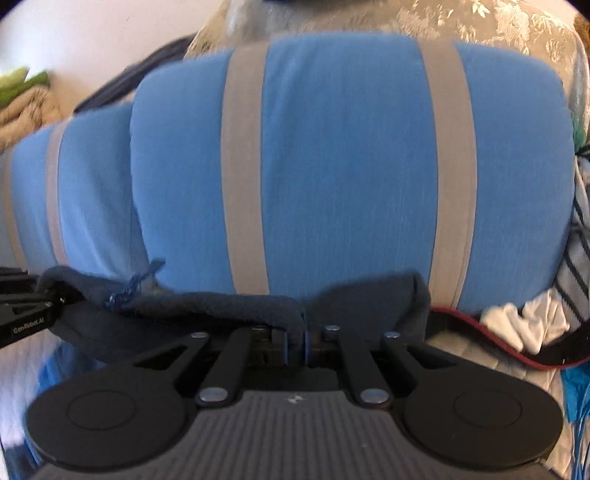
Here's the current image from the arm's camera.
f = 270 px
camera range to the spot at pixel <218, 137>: 270 mm
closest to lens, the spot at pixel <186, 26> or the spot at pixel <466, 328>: the spot at pixel <466, 328>
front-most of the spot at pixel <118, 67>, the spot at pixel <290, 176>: the spot at pixel <290, 176>
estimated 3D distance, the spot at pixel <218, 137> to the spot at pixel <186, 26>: 481 mm
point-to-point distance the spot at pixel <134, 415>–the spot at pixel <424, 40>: 353 mm
